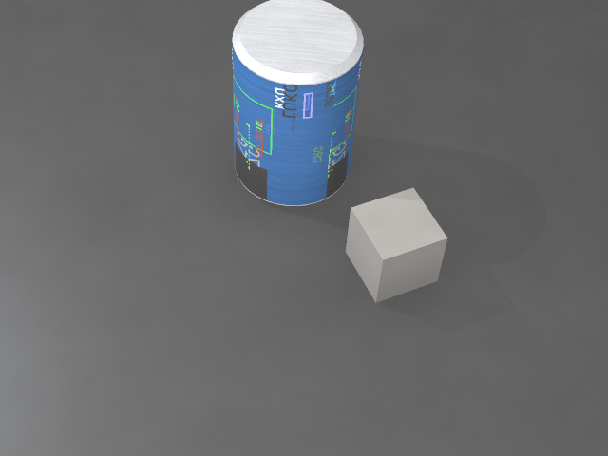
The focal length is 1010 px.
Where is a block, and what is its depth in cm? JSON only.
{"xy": [395, 244], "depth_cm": 56.4}
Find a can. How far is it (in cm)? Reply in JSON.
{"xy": [294, 99], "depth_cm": 55.6}
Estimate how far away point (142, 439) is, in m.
0.527
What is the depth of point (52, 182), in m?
0.636
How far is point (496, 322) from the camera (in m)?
0.583
